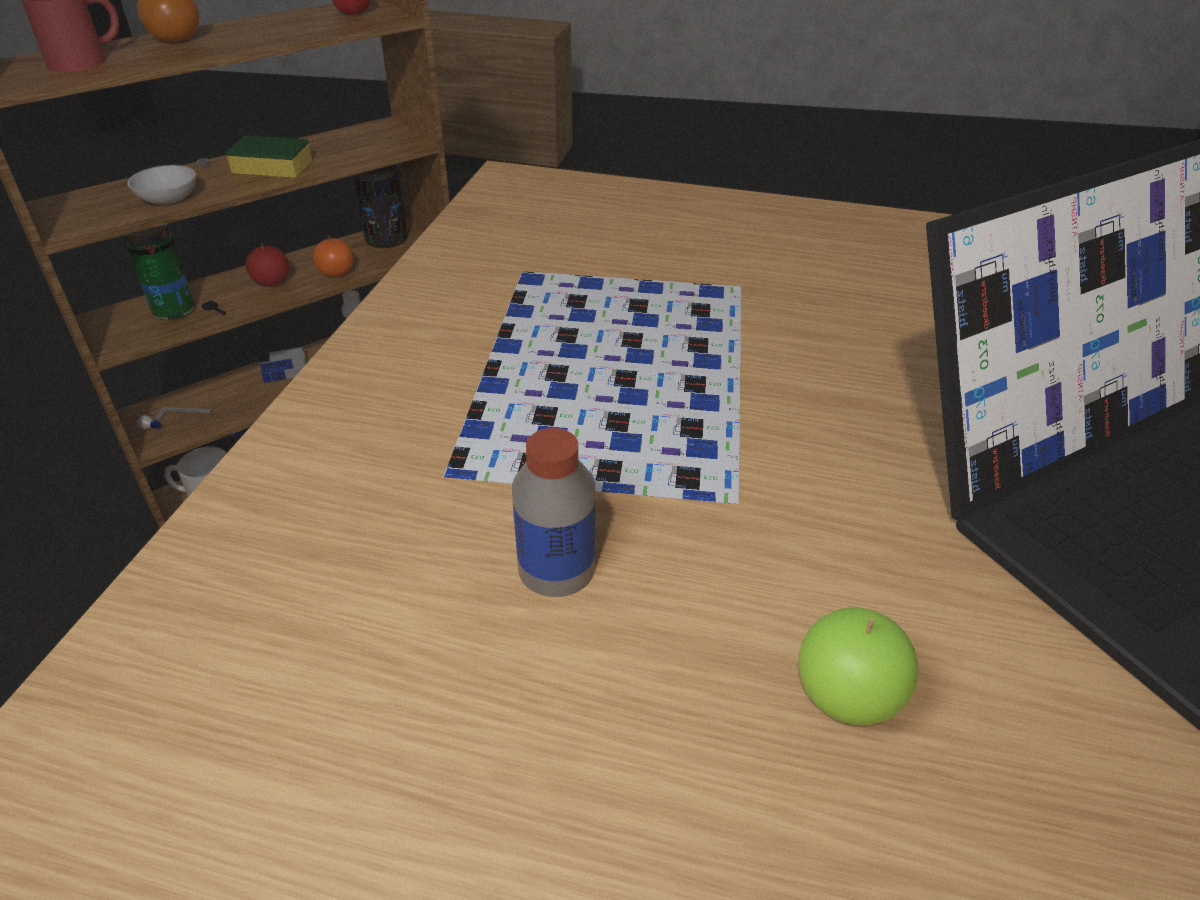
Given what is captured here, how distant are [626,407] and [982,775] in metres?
0.36

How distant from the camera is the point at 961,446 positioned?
22.89 inches

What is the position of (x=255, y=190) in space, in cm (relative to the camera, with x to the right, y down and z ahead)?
(-51.4, -38.7, 133.5)

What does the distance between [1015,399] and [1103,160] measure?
2.81m

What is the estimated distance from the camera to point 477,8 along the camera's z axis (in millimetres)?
3204

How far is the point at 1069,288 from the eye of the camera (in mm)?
598

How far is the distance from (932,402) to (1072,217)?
6.91 inches

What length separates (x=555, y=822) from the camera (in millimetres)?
448

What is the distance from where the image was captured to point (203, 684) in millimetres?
508

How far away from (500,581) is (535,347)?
262mm

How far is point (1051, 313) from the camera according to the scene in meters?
0.59

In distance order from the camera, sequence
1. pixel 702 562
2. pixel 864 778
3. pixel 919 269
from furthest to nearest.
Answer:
pixel 919 269 → pixel 702 562 → pixel 864 778

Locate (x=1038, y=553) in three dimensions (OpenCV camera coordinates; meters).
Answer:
(0.280, 0.066, 0.572)

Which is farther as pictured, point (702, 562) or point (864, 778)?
point (702, 562)

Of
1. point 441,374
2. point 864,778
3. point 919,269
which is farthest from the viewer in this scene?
point 919,269

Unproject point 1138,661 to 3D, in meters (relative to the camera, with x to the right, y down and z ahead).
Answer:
(0.306, 0.120, 0.509)

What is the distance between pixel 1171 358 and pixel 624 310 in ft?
1.42

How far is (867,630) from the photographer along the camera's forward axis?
465 mm

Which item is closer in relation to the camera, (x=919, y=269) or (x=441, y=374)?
(x=441, y=374)

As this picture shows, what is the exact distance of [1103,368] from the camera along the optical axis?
631 millimetres

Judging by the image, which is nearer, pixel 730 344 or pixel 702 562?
pixel 702 562

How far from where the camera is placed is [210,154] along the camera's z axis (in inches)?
113.58

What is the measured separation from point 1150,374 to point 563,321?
0.46m
